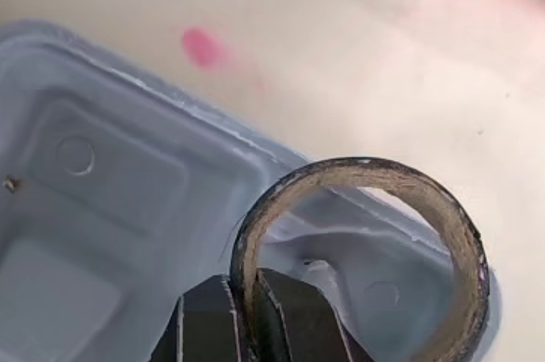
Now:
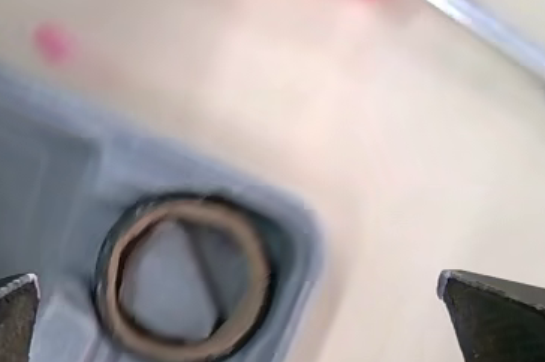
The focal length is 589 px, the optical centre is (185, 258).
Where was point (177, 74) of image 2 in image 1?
[338, 89]
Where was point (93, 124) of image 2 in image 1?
[242, 141]
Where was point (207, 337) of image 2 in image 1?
out of view
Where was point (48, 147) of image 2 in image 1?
[193, 164]
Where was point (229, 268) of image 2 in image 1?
[384, 315]
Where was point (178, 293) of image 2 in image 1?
hidden
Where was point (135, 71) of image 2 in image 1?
[292, 83]
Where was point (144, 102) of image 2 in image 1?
[299, 119]
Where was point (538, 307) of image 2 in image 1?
on the gripper
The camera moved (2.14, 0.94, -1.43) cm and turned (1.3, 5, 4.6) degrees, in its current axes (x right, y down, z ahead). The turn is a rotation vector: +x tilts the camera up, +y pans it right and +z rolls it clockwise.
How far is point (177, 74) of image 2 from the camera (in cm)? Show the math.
Same point in image 1: (338, 89)
Lens distortion: small
Without the rotation = (338, 89) rotated by (-1.3, -5, -4.6) degrees = (270, 97)
Parallax in x = 270 − 177 = 93 px
Pixels from centre = 270 − 185 = 85 px
Depth = (focal length × move right − pixels from centre × move ahead) ÷ parallax = (589 × 2.14 − 85 × (-1.43)) ÷ 93 = (1260.46 − (-121.55)) ÷ 93 = 1382.01 ÷ 93 = 14.9 cm
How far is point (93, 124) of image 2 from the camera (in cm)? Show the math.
Same point in image 1: (242, 141)
Lens distortion: small
Without the rotation = (242, 141) rotated by (-1.3, -5, -4.6) degrees = (181, 153)
Parallax in x = 181 − 93 = 88 px
Pixels from centre = 181 − 185 = -4 px
Depth = (focal length × move right − pixels from centre × move ahead) ÷ parallax = (589 × 2.14 − (-4) × (-1.43)) ÷ 88 = (1260.46 − 5.72) ÷ 88 = 1254.74 ÷ 88 = 14.3 cm
